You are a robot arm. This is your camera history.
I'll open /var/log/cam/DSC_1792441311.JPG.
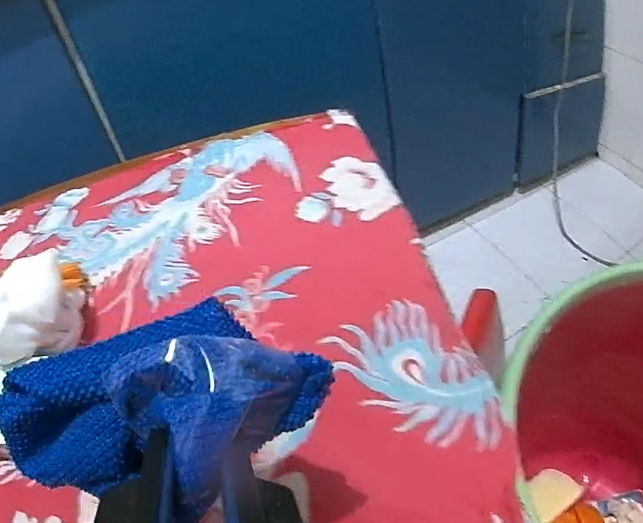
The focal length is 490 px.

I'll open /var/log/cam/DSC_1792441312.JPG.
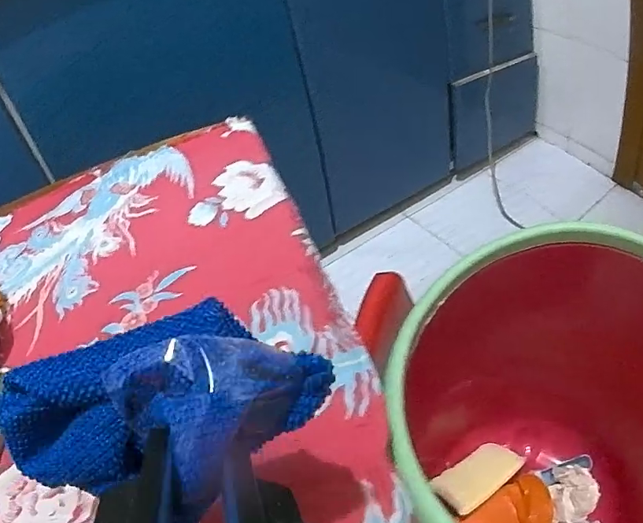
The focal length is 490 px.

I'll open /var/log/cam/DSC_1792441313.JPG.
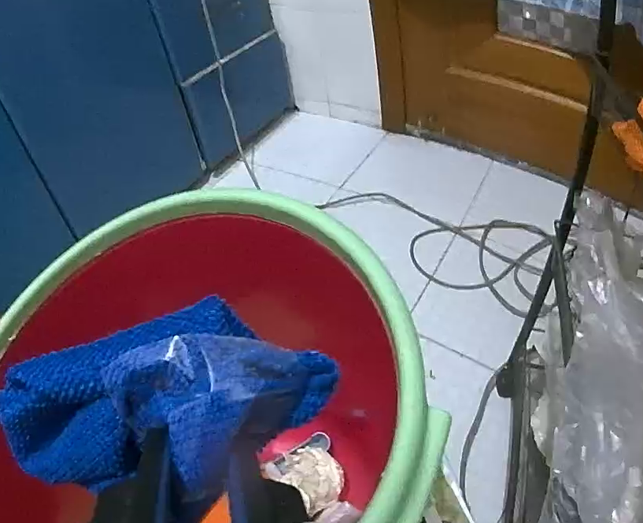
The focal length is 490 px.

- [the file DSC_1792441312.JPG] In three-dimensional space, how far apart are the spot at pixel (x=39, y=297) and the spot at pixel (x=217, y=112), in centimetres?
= 53.0
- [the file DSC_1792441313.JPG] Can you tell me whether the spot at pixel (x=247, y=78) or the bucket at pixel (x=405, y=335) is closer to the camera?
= bucket at pixel (x=405, y=335)
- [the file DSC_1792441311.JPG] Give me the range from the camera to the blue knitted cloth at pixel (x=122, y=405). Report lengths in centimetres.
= 10.7
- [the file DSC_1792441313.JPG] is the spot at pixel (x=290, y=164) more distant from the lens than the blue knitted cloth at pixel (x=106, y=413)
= yes
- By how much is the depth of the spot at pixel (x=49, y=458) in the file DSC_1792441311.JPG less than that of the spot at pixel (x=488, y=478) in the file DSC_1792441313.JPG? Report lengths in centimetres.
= 52.6
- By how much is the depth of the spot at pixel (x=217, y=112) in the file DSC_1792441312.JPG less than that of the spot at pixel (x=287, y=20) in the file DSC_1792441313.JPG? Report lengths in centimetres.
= 44.3
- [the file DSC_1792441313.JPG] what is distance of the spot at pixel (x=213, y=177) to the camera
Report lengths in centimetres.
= 119.2
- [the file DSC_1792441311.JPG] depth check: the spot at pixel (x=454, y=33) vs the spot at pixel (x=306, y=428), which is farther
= spot at pixel (x=454, y=33)
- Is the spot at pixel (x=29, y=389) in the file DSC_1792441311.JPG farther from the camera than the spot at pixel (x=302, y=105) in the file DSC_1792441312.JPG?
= no
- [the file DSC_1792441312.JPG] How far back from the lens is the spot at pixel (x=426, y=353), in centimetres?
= 30.1
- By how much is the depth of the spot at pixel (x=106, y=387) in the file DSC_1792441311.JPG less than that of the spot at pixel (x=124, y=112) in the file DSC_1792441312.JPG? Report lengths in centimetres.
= 55.4
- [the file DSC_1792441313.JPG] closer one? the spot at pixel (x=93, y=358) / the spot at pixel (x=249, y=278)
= spot at pixel (x=93, y=358)
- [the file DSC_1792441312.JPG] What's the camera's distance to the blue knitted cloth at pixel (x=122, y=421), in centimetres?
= 11.1
